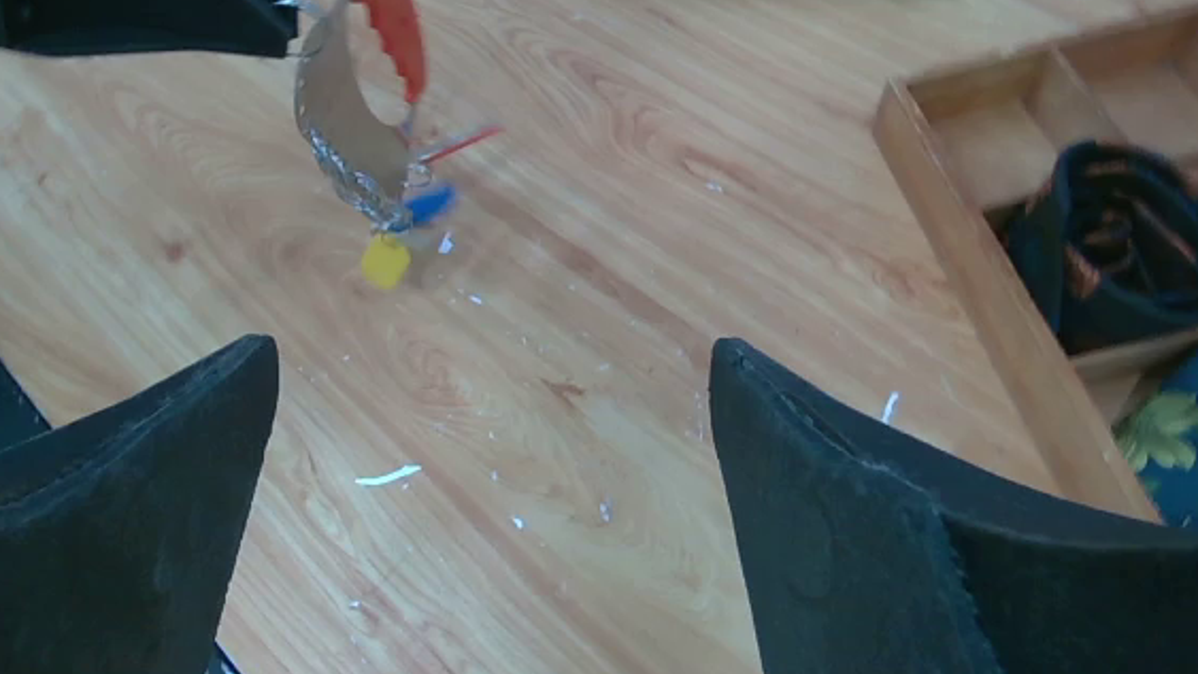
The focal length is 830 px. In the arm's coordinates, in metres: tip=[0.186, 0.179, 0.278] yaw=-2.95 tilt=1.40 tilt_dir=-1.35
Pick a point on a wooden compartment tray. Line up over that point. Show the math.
Wooden compartment tray: pixel (973, 137)
Going straight down, the gripper lands at: (593, 590)
Offset right in the image ≈ 0.225 m
Offset up in the image ≈ 0.236 m
Image right, in the arm's axes = (cos(yaw), sin(yaw)) = (cos(-2.95), sin(-2.95)) = (-0.982, -0.190)
Image up, in the arm's axes = (-sin(yaw), cos(yaw)) = (0.190, -0.982)
Move = offset right × image right + offset up × image up = 0.225 × (-0.982, -0.190) + 0.236 × (0.190, -0.982) = (-0.176, -0.275) m
Target = tip + move = (0.186, 0.179) + (-0.176, -0.275) = (0.010, -0.096) m
Length of the move = √((-0.176)² + (-0.275)²) = 0.326 m
Lined up before moving (within 0.02 m)? 0.326 ≥ 0.02, so no
